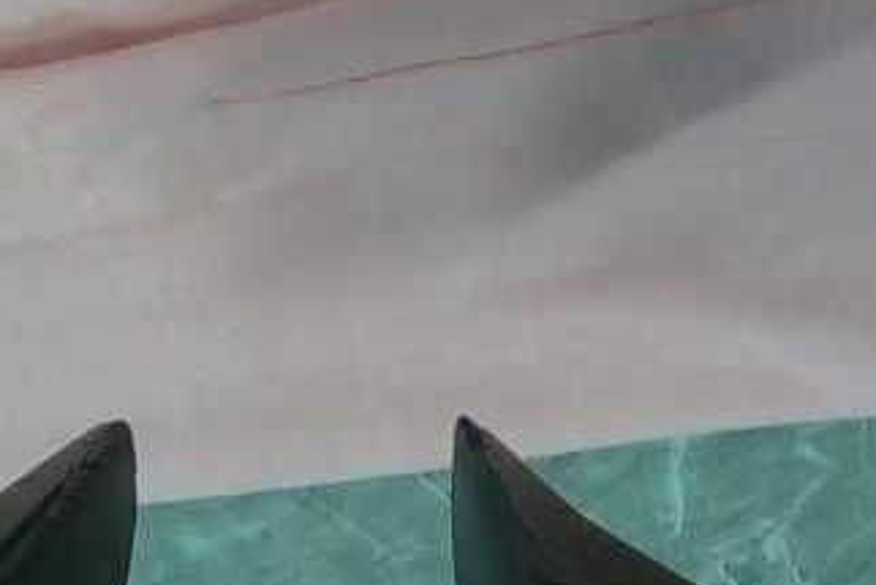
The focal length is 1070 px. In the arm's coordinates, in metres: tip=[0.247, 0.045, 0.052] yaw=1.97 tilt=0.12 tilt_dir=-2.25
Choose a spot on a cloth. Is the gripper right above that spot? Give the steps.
Cloth: pixel (284, 69)
Going straight down, the gripper lands at: (311, 245)
Gap right in the image ≈ -0.004 m
Gap up in the image ≈ 0.035 m
Image right, in the arm's axes = (cos(yaw), sin(yaw)) = (cos(1.97), sin(1.97)) = (-0.389, 0.921)
Image up, in the arm's axes = (-sin(yaw), cos(yaw)) = (-0.921, -0.389)
Move = gap right · image right + gap up · image up = -0.004 · (-0.389, 0.921) + 0.035 · (-0.921, -0.389) = (-0.031, -0.017) m
Goal = tip + move = (0.247, 0.045) + (-0.031, -0.017) = (0.216, 0.028) m
Length of the move = √((-0.031)² + (-0.017)²) = 0.035 m
Lined up (within 0.02 m)? 0.035 ≥ 0.02, so no
